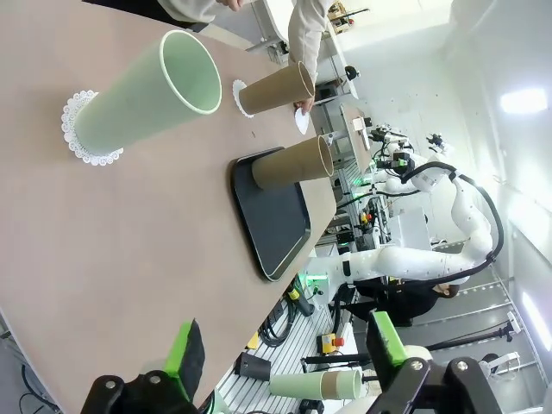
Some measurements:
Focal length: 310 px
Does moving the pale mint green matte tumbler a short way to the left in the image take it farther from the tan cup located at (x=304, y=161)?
yes

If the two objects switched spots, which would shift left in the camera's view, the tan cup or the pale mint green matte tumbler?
the tan cup

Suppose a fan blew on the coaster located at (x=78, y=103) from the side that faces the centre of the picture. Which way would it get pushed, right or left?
left

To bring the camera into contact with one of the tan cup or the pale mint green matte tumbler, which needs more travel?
the tan cup

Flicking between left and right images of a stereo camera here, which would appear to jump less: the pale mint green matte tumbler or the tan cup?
the tan cup

